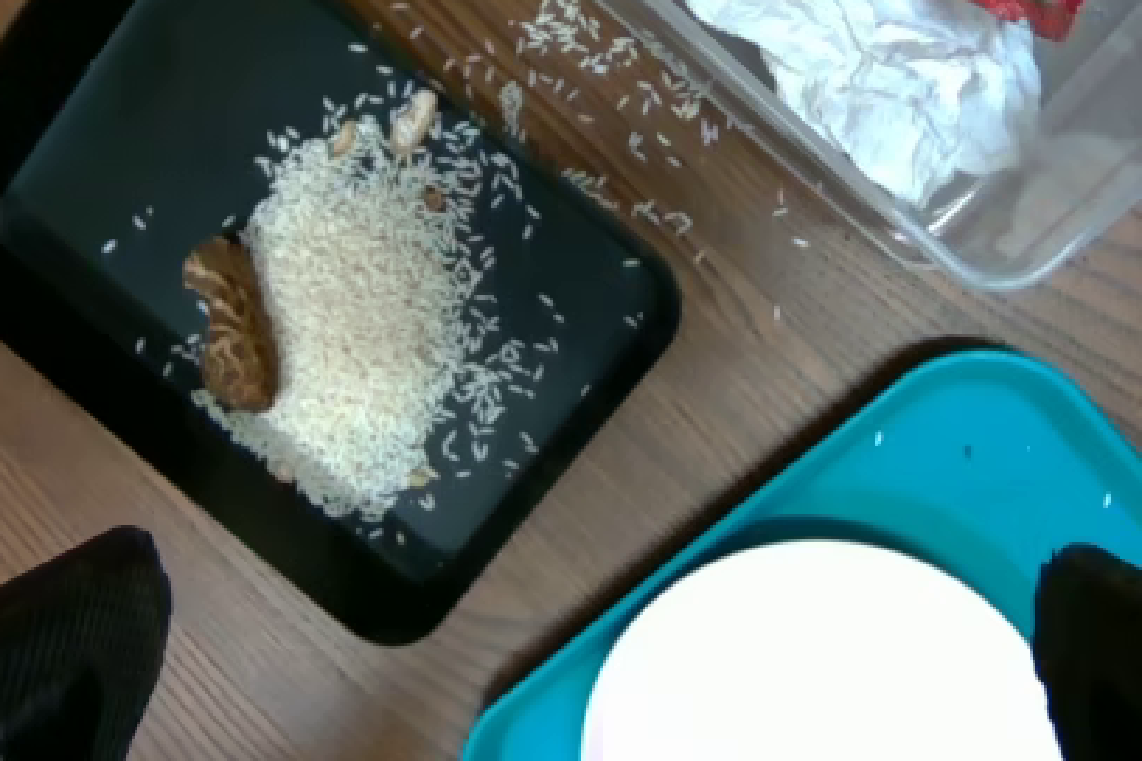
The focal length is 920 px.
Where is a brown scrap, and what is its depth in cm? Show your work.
Position in the image: (234, 315)
Edge pixels: (215, 240), (249, 411)
Span in the image = √((249 - 215)² + (411 - 240)²) = 174 px
Physical span ≈ 7.0 cm
Distance = focal length × physical span / span in the image = 920 × 7.0 / 174 = 37.0 cm
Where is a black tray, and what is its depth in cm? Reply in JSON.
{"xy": [46, 147], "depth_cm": 38.3}
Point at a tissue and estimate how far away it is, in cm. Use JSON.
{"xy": [829, 7], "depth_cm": 31.1}
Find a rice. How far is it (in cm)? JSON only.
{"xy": [366, 299], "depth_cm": 37.3}
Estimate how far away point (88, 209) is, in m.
0.382
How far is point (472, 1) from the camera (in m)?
0.366
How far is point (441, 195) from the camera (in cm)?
36.9
